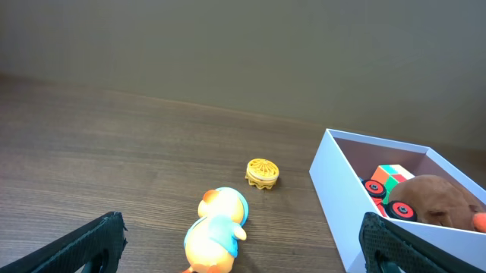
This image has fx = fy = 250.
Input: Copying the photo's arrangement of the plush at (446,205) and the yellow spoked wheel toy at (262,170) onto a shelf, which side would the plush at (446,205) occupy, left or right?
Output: Right.
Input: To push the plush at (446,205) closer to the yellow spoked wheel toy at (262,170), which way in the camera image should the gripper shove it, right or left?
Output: Left.
